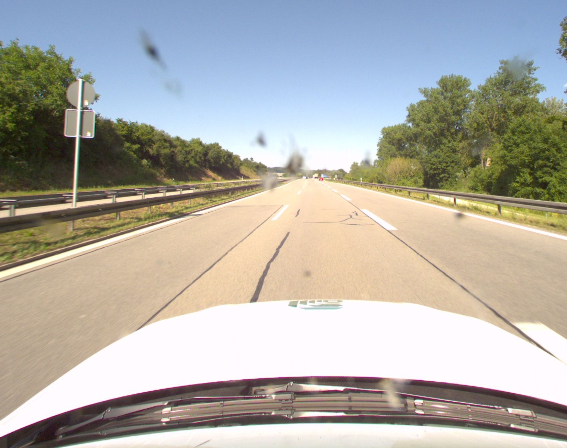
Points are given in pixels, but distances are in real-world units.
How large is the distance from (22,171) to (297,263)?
34.4 metres

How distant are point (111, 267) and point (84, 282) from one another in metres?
0.87

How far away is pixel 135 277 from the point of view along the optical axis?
5.54 metres

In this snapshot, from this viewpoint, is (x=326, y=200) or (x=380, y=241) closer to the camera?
(x=380, y=241)

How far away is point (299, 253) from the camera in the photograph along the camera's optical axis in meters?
6.80

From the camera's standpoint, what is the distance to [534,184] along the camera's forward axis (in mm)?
33888

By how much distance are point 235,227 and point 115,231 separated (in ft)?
10.6

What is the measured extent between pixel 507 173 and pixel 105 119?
54132 mm

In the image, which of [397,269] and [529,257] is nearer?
[397,269]

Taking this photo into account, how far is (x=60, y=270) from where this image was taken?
620 cm

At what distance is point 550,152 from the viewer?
99.0ft

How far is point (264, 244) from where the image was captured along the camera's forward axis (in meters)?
7.77

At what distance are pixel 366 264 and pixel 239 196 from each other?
19374mm

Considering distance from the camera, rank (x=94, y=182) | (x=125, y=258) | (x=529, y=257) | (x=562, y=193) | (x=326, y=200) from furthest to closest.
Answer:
(x=94, y=182), (x=562, y=193), (x=326, y=200), (x=125, y=258), (x=529, y=257)

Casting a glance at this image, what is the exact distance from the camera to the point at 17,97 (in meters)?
29.2

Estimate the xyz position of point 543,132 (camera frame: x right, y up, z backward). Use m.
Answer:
(30.15, 10.33, -35.01)

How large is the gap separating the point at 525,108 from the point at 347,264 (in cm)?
8724

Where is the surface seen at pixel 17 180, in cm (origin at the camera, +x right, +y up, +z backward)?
(-2229, 383, -2987)

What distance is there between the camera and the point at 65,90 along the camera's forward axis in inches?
368

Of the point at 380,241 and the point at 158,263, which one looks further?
the point at 380,241

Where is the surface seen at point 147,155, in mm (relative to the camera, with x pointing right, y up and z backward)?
(-22401, 11547, -56473)

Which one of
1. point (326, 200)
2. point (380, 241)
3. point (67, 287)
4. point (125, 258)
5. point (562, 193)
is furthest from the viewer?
point (562, 193)

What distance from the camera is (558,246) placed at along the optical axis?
21.7 feet
